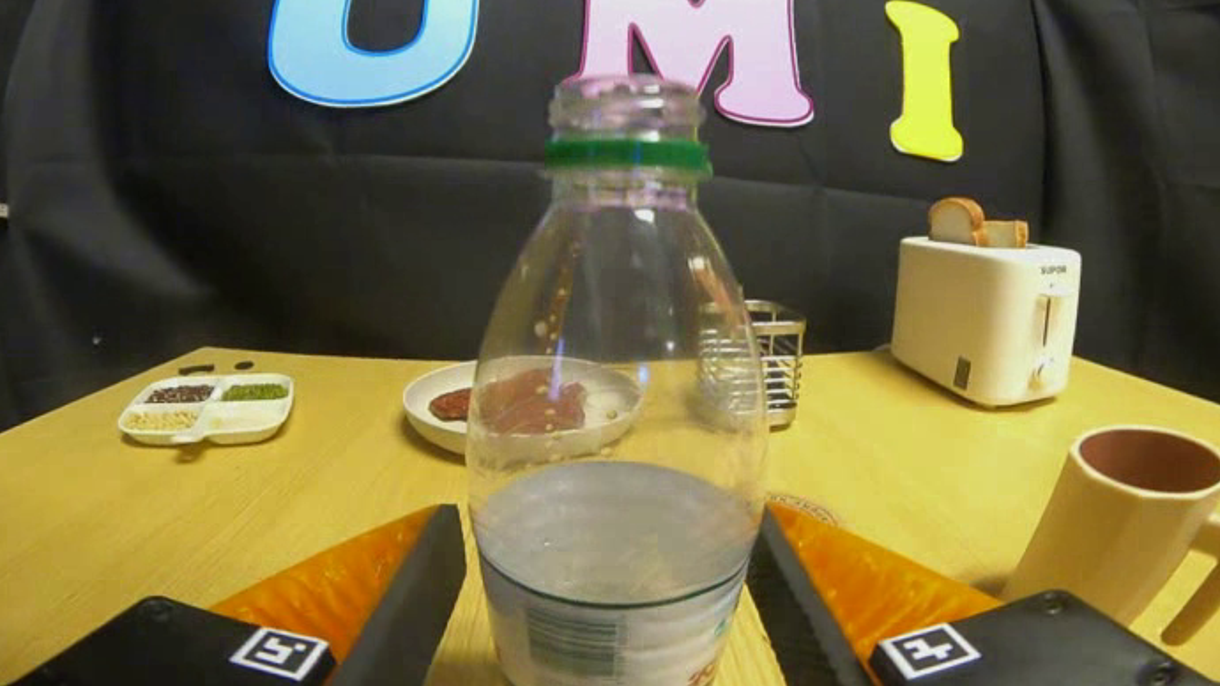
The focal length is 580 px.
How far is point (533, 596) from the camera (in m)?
0.105
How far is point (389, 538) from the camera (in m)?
0.122
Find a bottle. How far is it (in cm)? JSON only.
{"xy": [621, 381], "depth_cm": 10.4}
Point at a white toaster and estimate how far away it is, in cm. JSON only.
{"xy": [991, 296], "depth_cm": 44.4}
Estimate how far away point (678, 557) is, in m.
0.104
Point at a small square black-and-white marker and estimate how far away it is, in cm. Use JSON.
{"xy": [283, 655], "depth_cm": 6.2}
